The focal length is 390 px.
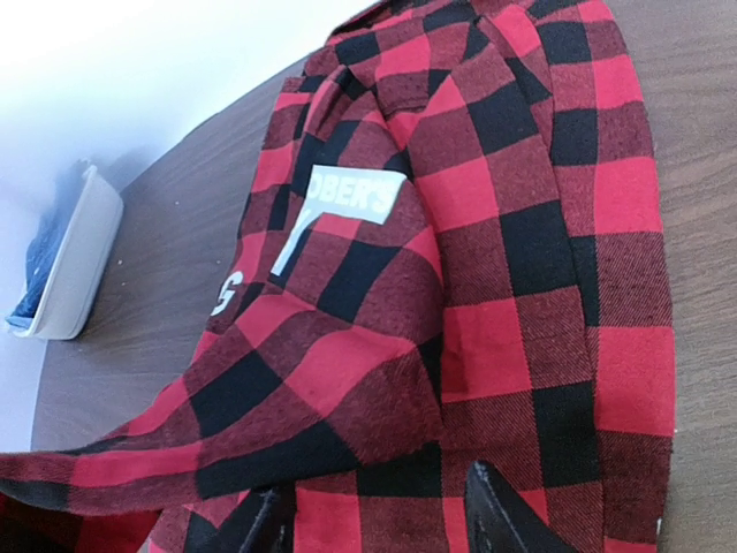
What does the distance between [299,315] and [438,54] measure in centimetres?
19.5

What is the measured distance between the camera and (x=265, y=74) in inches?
16.26

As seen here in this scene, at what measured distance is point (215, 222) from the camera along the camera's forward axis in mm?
323

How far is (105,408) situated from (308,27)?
47.1 centimetres

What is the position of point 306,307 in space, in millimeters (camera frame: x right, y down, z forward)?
(-32, 16, 186)

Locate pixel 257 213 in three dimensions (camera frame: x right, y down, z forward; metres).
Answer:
(-0.083, -0.043, 0.267)

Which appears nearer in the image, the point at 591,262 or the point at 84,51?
the point at 591,262

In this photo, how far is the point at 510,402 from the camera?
0.13 m

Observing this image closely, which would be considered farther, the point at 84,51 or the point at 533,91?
the point at 84,51

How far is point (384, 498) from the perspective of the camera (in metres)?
0.14

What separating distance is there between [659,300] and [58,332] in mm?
620

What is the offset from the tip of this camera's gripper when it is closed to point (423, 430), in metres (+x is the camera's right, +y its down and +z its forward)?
(0.015, -0.002, 0.033)

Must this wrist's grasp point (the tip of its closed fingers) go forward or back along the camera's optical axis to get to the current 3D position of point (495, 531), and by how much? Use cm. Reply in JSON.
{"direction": "back", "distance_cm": 2.6}

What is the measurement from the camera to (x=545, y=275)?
146mm

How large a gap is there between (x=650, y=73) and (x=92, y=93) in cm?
64.0

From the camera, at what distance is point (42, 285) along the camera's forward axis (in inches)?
17.66

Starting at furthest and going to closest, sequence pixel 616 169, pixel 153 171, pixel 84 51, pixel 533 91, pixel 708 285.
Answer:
1. pixel 153 171
2. pixel 84 51
3. pixel 533 91
4. pixel 616 169
5. pixel 708 285

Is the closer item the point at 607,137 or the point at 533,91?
the point at 607,137

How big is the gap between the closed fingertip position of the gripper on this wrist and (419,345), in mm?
53

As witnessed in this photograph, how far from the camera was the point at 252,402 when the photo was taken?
13.4 centimetres

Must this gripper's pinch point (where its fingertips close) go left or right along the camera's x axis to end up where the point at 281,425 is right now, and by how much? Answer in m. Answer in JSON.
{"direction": "left", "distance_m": 0.032}

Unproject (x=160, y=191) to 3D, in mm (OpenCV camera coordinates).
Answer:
(-275, -106, 444)

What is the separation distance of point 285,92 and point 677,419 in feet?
1.12

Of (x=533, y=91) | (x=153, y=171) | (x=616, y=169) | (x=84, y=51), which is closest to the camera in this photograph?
(x=616, y=169)

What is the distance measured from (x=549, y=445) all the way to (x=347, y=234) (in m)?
0.13

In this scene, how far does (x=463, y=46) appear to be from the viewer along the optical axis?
22.5cm

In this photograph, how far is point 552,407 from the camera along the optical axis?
126 mm
